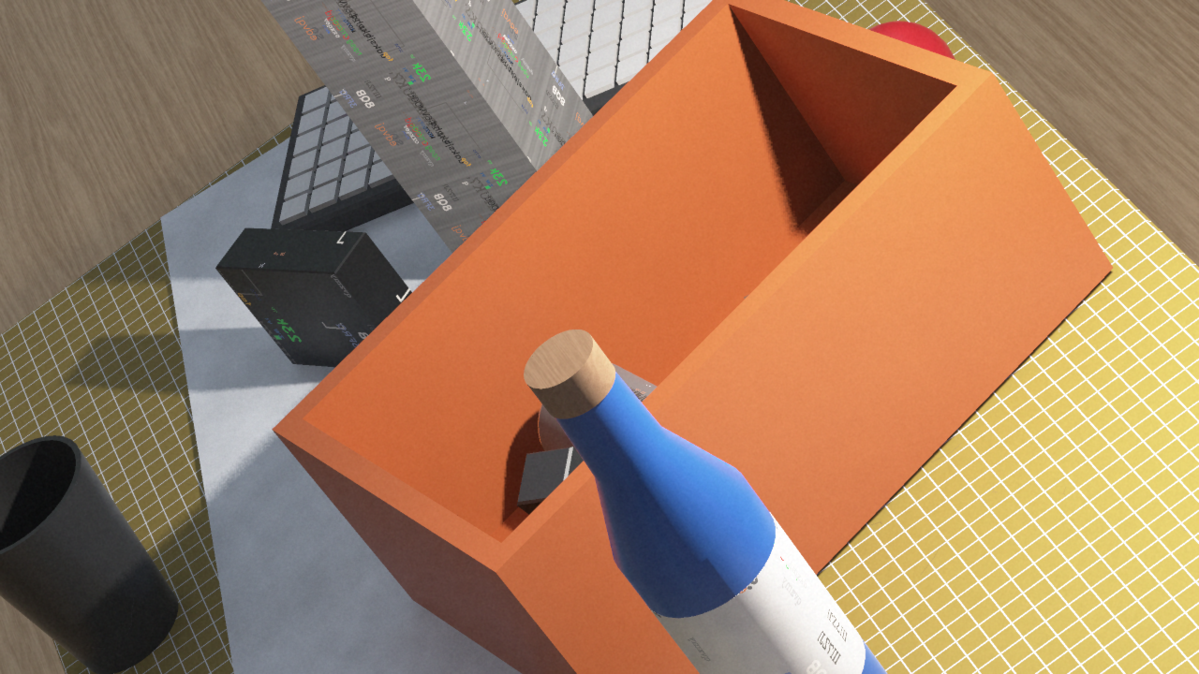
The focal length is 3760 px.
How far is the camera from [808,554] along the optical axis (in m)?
1.602

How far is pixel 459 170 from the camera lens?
1.861 meters

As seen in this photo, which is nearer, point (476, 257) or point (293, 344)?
point (476, 257)

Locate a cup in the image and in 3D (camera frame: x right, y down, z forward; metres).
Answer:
(78, 559), at (-0.248, 0.106, 1.786)

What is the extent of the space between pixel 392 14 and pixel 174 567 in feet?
0.990

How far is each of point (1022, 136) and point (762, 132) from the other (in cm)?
19.3

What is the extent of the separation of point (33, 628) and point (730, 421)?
165.3 centimetres

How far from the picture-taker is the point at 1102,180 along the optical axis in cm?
170.2

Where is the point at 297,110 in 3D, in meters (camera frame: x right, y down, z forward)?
(-0.169, -0.127, 2.103)

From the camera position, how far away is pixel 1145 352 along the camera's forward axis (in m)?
1.602

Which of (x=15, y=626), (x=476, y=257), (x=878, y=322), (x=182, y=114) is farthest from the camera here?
(x=182, y=114)

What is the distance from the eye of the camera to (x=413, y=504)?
1.582 meters

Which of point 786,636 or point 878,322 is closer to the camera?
point 786,636

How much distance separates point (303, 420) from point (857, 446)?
0.252 meters

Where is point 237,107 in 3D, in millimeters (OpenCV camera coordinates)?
(-344, -218, 3569)

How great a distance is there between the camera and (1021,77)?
9.631 feet

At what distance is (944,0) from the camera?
3068 mm

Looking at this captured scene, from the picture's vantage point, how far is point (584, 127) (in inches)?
67.81
